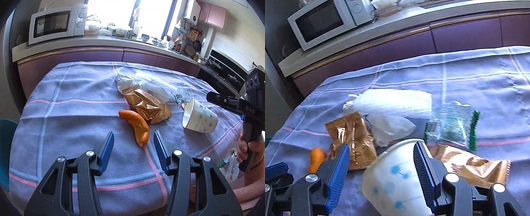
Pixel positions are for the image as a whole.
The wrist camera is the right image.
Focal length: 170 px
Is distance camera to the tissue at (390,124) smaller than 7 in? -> no
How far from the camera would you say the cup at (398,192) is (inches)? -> 4.8
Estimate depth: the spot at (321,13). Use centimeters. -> 71.7
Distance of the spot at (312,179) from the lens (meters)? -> 0.072
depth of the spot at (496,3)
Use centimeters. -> 51.5
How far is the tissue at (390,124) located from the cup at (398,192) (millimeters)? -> 119
